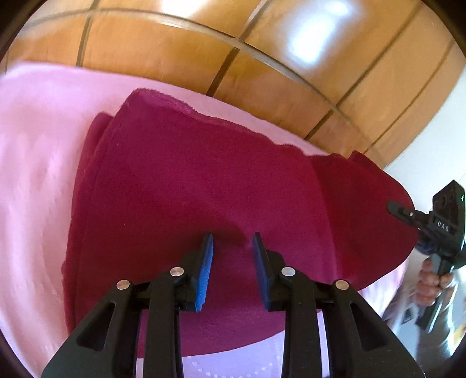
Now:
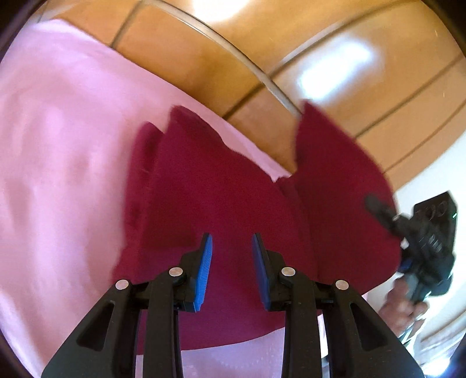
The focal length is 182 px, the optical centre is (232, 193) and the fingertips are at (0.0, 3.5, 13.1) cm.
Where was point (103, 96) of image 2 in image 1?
[67, 108]
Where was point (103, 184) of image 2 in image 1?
[59, 185]
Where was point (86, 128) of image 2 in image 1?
[46, 140]
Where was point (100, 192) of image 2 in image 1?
[56, 193]
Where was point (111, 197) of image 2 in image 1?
[66, 195]
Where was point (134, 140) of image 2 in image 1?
[86, 133]
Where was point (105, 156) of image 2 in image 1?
[62, 158]
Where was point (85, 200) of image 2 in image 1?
[44, 204]
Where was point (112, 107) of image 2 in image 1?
[73, 114]
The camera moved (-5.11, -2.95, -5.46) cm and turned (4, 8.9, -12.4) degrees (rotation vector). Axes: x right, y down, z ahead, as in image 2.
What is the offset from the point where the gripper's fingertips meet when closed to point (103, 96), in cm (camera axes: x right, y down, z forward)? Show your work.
Same point in image 1: (67, 108)
Lens distortion: too large to triangulate
Estimated depth ~ 18.5 cm
Right of the camera ~ -18.8 cm
Down from the camera ~ -14.2 cm
Offset = (right, down, depth) - fingertips = (-18.8, -14.2, 18.5) - (0.0, 3.5, 13.1) = (-18.8, -17.7, 5.4) cm
Would closing now pinch that exact spot? no
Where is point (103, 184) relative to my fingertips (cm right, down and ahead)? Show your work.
Same point in image 1: (59, 185)
Lens distortion: too large to triangulate
Estimated depth ~ 14.3 cm
Right of the camera ~ -12.5 cm
Down from the camera ~ -0.9 cm
Offset = (right, down, depth) - fingertips = (-12.5, -0.9, 14.3) - (0.0, 3.5, 13.1) = (-12.5, -4.4, 1.2) cm
Would closing now pinch that exact spot? no
